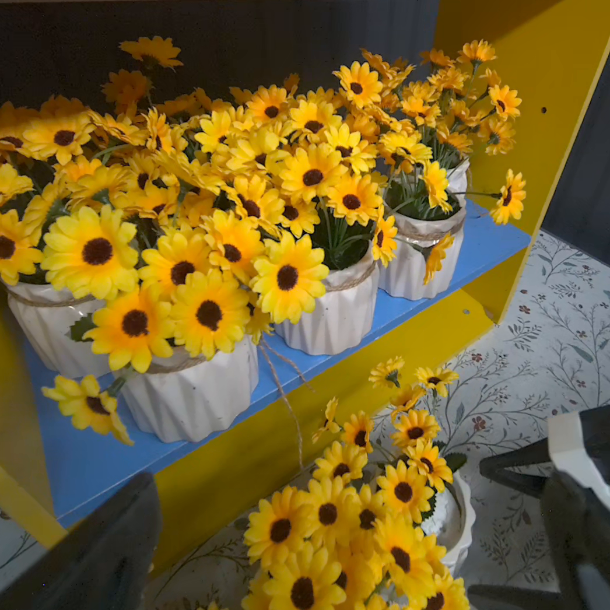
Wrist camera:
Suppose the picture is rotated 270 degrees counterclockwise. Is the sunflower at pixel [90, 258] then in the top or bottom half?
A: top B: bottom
A
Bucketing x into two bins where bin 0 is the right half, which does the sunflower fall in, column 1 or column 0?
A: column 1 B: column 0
A
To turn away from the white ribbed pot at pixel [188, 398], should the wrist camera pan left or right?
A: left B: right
B
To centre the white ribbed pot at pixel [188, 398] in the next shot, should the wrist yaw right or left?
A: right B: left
B
